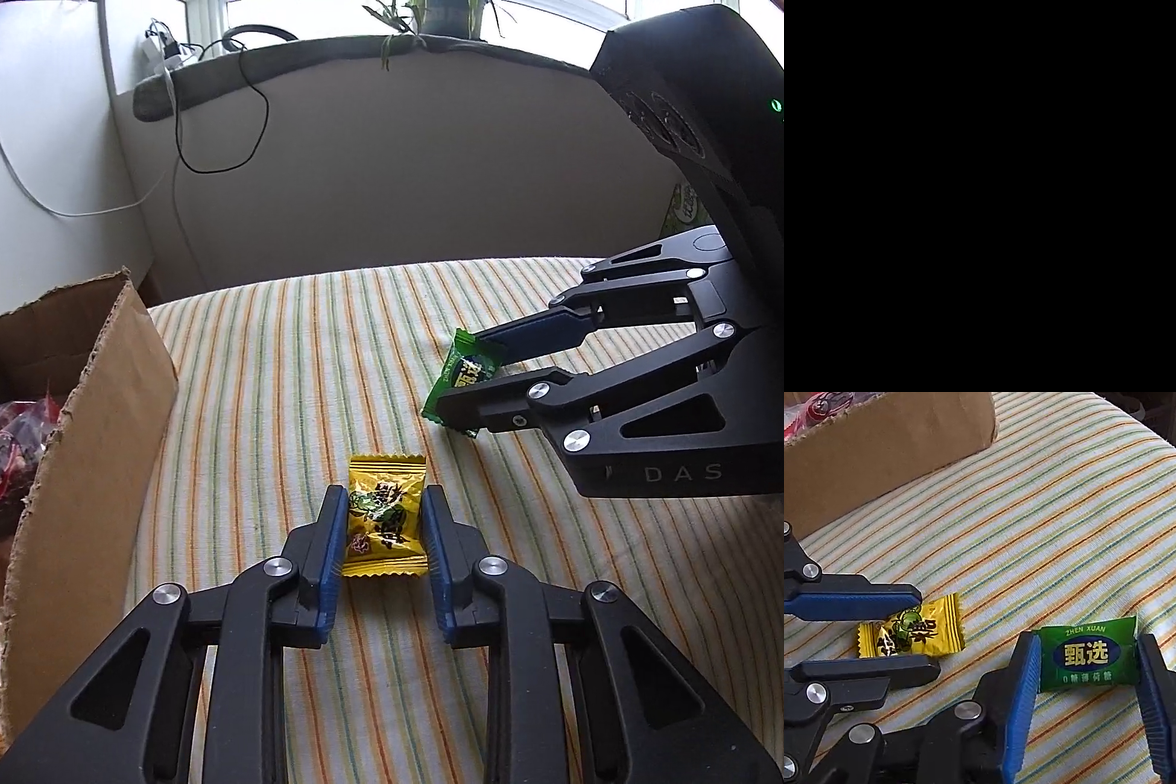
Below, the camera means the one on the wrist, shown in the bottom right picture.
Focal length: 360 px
The distance between the camera and the spot at pixel <965, 500> comes out to 0.18 meters.
Between the yellow candy near <920, 634> and the green candy near <1088, 656>, the one more in the foreground is the green candy.
Checking the spot at pixel <988, 704> against the spot at pixel <868, 595>, the one with less depth is the spot at pixel <988, 704>.
Weighing the spot at pixel <1050, 705> against the spot at pixel <892, 409> for camera distance, the nearer is the spot at pixel <1050, 705>.
In this image, the depth of the spot at pixel <960, 751> is roughly 0.07 meters.
The straight-line distance between the green candy near <1088, 656> and the yellow candy near <920, 634> is 0.06 meters.
Measured from the camera, the spot at pixel <975, 625> is 0.14 meters away.
